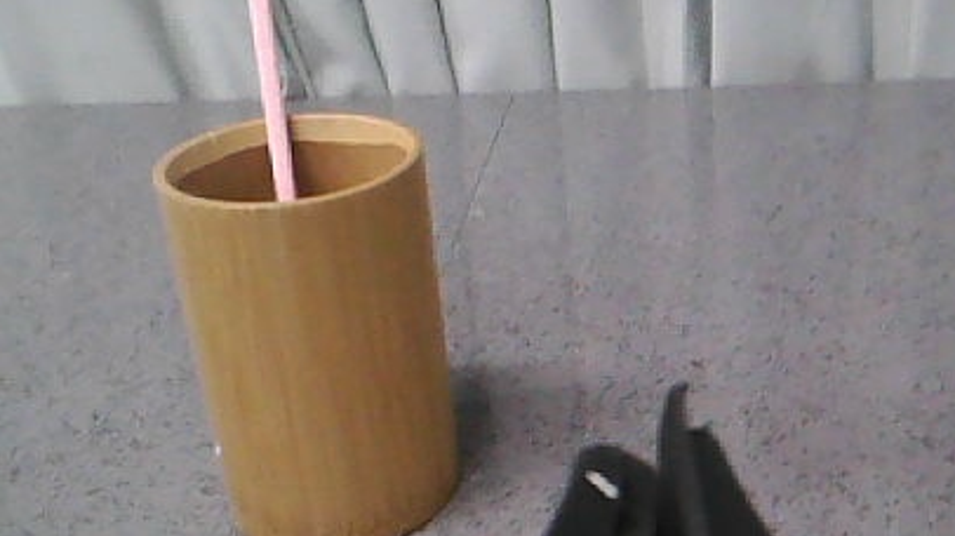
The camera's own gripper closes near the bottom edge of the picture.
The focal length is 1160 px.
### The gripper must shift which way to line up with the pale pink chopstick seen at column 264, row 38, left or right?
Left

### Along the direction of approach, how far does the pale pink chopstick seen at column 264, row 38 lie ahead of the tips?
11.7 in

